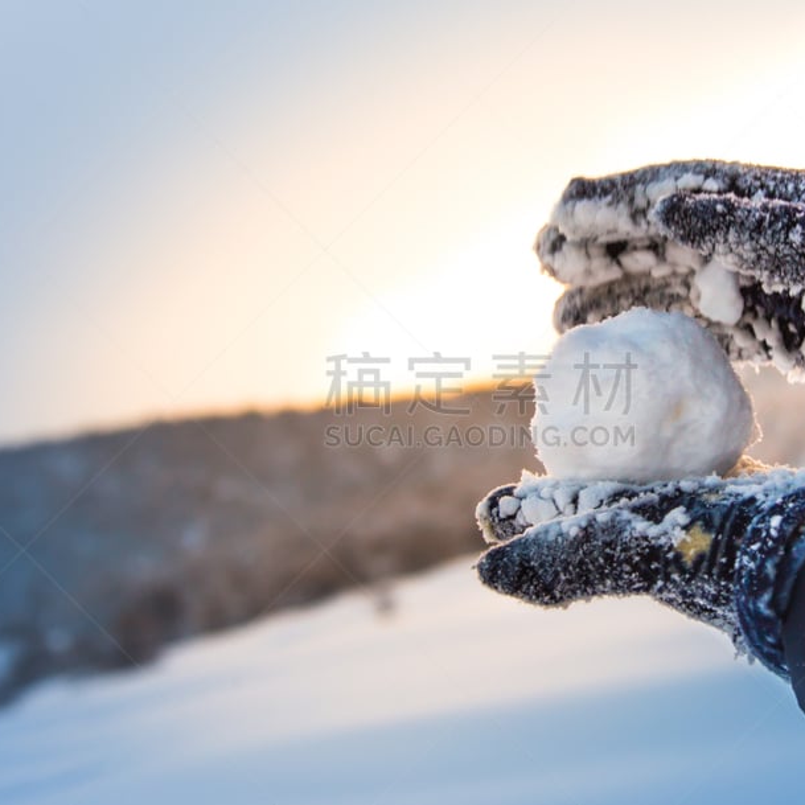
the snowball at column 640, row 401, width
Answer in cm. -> 8.4 centimeters.
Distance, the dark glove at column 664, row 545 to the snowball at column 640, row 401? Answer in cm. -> 10.4 centimeters.
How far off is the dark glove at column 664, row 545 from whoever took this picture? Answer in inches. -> 21.3 inches.
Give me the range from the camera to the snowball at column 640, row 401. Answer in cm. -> 62.5 centimeters.
